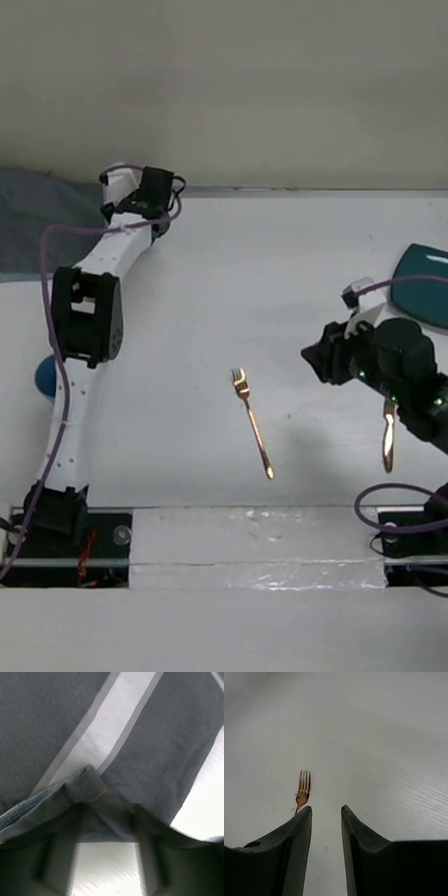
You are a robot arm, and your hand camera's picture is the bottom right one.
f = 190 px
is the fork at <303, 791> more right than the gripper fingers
no
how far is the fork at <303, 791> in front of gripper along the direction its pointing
approx. 0.121 m
